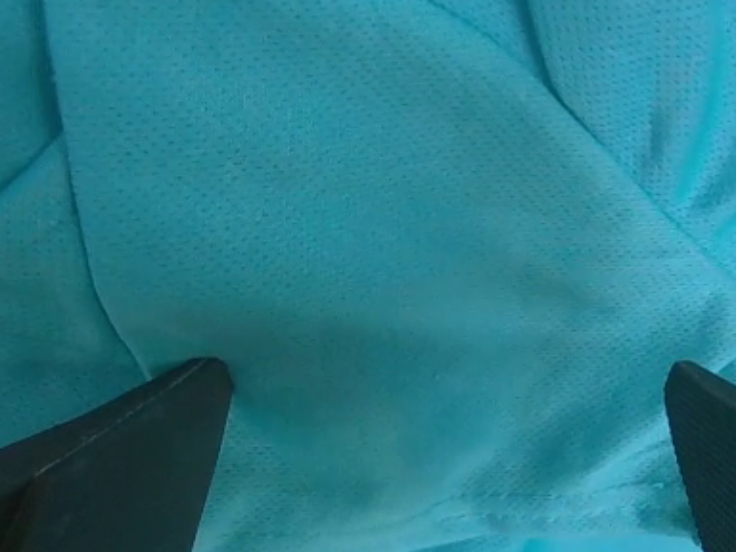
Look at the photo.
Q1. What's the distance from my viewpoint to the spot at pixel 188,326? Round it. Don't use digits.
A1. Fifteen centimetres.

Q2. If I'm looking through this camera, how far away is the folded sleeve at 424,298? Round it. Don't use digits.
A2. Fifteen centimetres.

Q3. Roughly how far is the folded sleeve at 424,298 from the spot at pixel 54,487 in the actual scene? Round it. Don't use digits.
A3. Eight centimetres.

